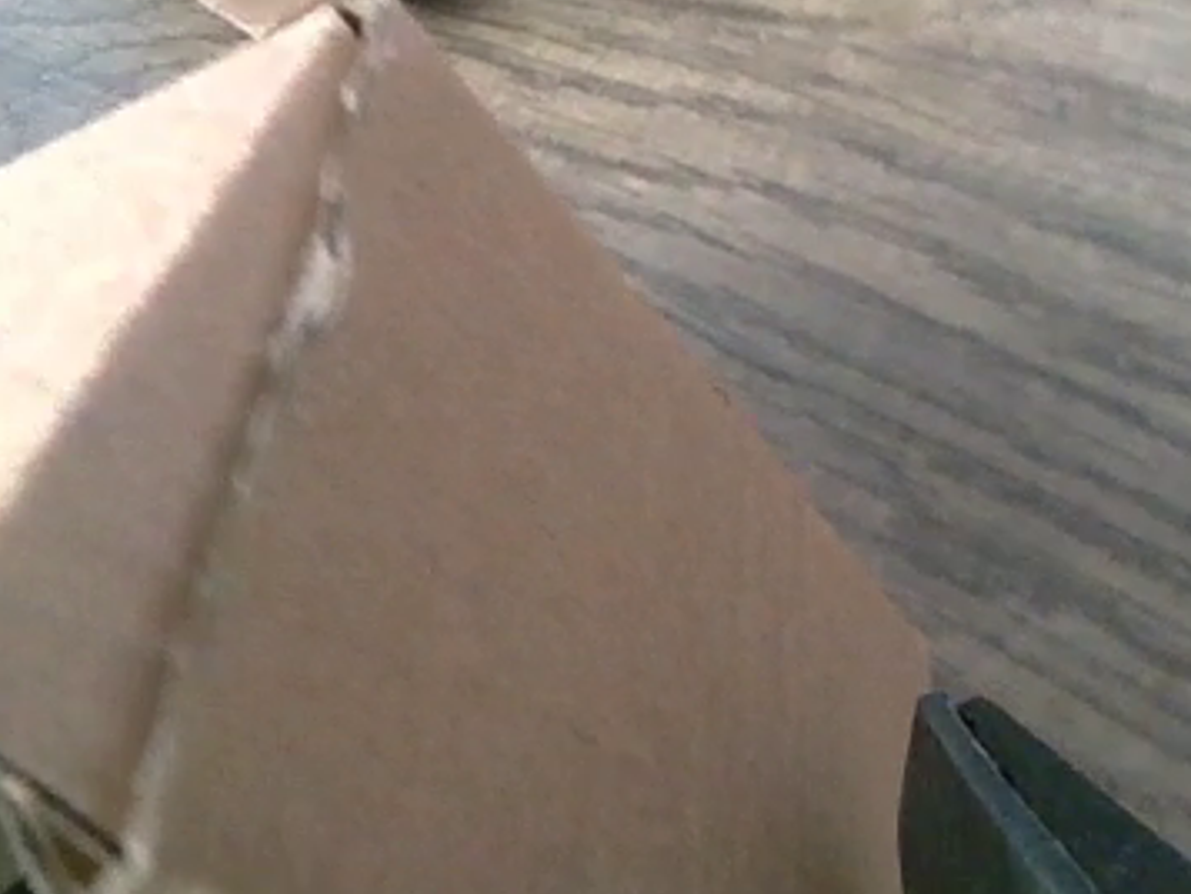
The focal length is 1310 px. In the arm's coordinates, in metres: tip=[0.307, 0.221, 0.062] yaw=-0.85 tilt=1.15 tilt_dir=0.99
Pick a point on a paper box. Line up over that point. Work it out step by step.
Paper box: at (231, 492)
Going straight down, the gripper lands at: (612, 776)
Offset right in the picture ≈ 0.009 m, after correcting for the viewing angle (in raw pixels, the point is left of the landing spot)
Offset up in the picture ≈ -0.002 m
Picture right, in the arm's axes = (cos(yaw), sin(yaw)) = (cos(-0.85), sin(-0.85)) = (0.660, -0.751)
Picture up, in the arm's axes = (-sin(yaw), cos(yaw)) = (0.751, 0.660)
Move = offset right · picture right + offset up · picture up = 0.009 · (0.660, -0.751) + (-0.002) · (0.751, 0.660) = (0.004, -0.008) m
Goal = tip + move = (0.307, 0.221) + (0.004, -0.008) = (0.311, 0.213) m
Length of the move = √(0.004² + (-0.008)²) = 0.009 m
Lined up before the move (within 0.02 m)? 0.009 < 0.02, so yes
